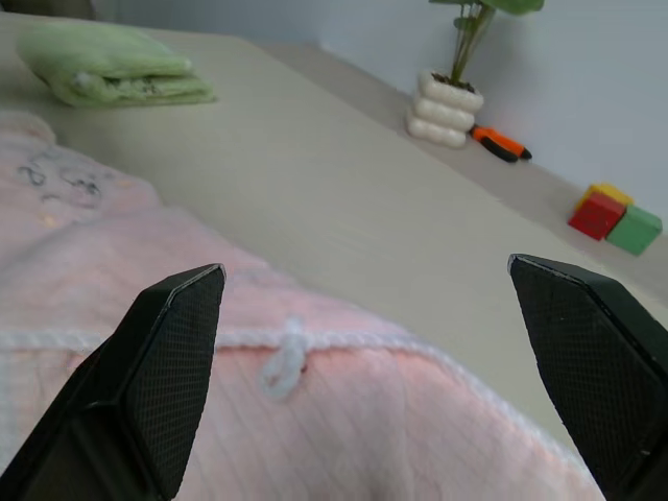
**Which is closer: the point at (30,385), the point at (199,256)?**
The closer one is the point at (30,385).

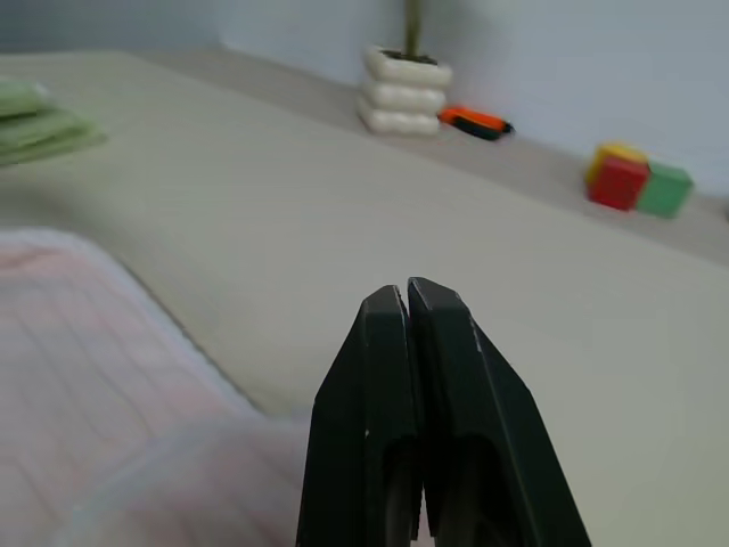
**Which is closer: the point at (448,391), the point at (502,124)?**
The closer one is the point at (448,391).

